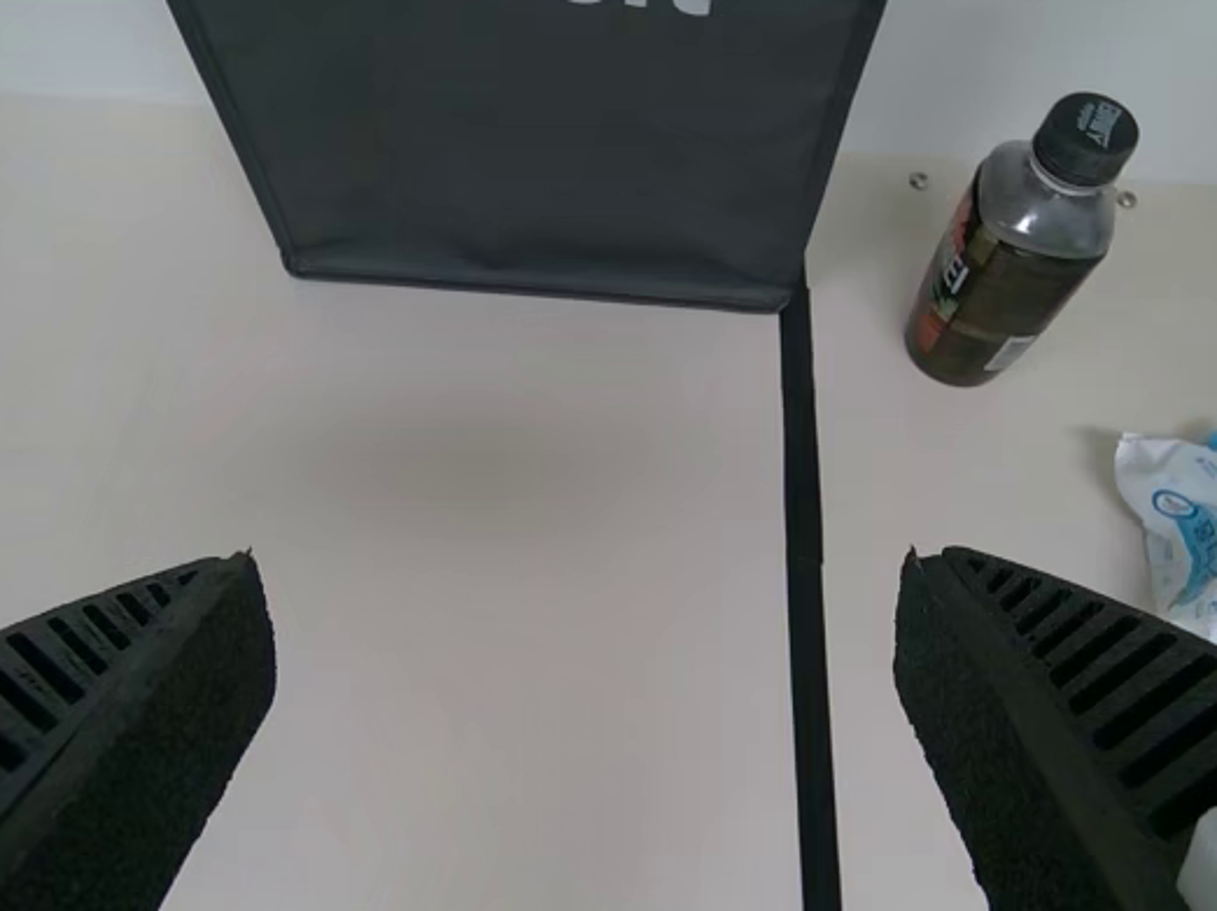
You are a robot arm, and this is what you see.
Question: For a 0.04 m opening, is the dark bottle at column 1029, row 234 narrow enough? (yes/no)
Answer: No.

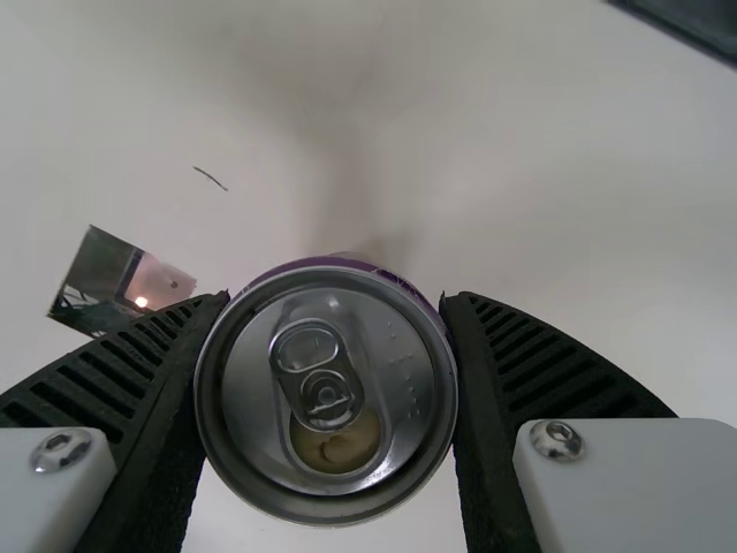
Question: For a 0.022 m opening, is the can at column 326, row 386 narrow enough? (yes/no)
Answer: No.

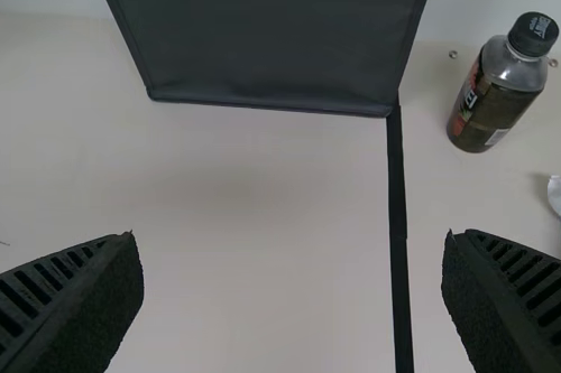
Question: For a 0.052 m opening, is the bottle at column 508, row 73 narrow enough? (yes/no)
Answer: No.

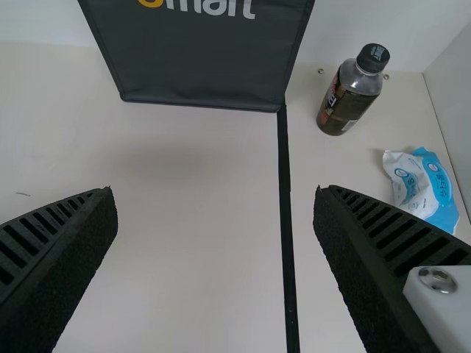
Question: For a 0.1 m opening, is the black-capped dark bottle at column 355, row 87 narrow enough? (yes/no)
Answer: Yes.

